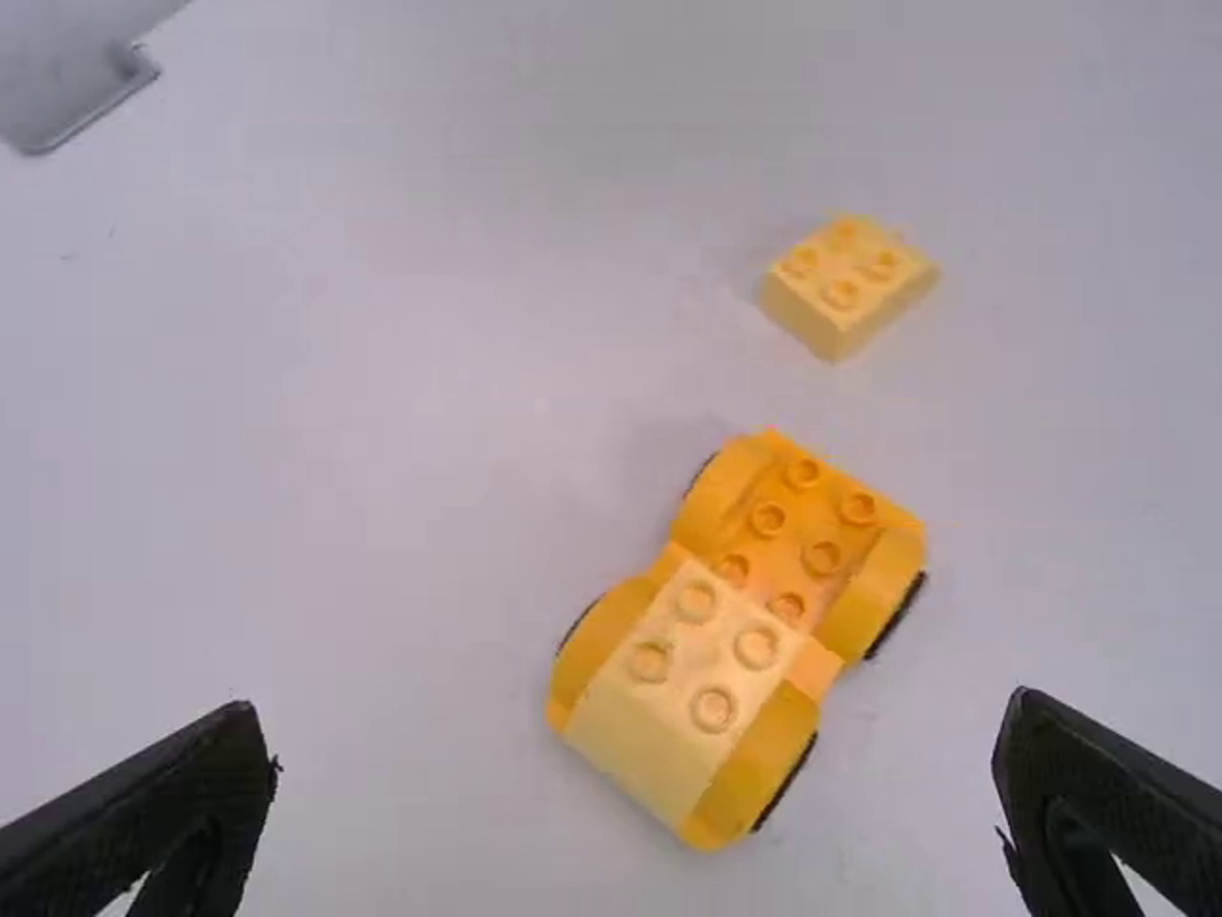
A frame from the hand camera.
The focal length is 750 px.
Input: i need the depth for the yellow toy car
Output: Roughly 15.9 cm
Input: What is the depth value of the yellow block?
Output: Roughly 22.0 cm
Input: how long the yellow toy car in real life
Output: Roughly 9.5 cm
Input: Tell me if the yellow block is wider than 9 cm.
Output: No
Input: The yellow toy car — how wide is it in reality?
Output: Roughly 5.2 cm
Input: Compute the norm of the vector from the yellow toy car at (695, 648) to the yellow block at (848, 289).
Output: Roughly 12.1 cm
